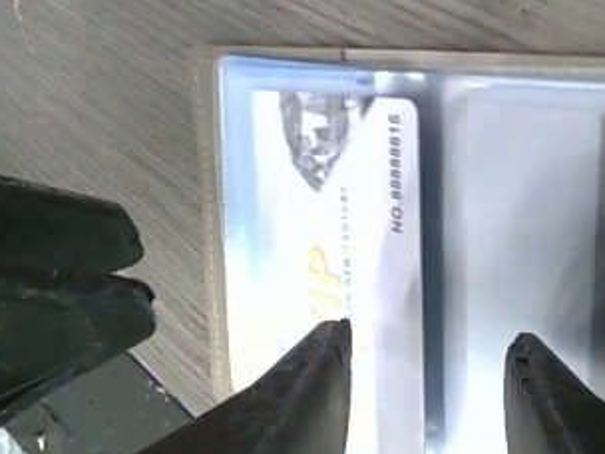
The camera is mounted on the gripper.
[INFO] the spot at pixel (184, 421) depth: 27.3 cm.
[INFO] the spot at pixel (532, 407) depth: 9.9 cm.
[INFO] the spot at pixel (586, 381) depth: 14.3 cm.
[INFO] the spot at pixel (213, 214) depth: 23.1 cm.
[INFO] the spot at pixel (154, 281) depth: 26.7 cm.
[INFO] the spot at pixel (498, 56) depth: 15.0 cm.
